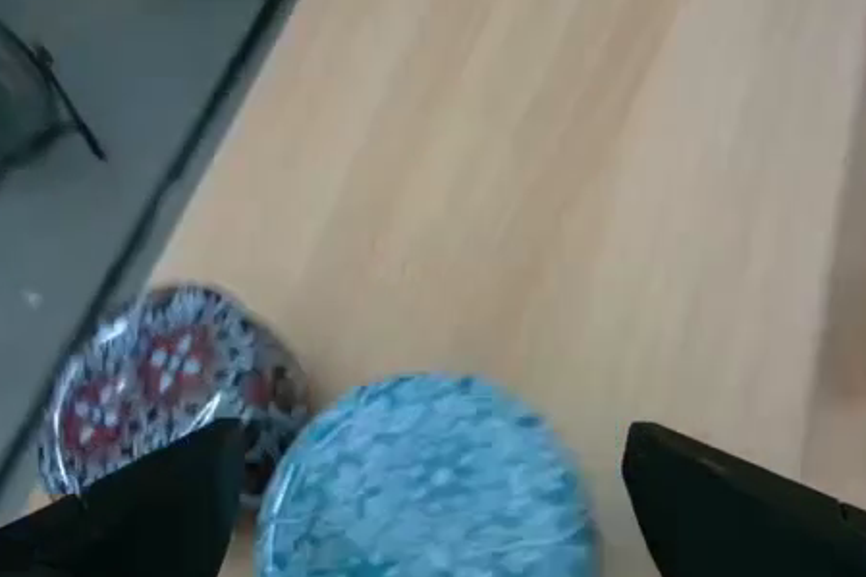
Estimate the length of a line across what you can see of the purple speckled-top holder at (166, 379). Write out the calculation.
Physical span ~ 6.7 cm
Edges: (55, 385), (308, 400)
Span in pixels = sqrt((308 - 55)**2 + (400 - 385)**2) = 253 px
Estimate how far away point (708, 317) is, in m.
0.15
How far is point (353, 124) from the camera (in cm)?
21.9
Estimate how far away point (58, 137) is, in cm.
213.0
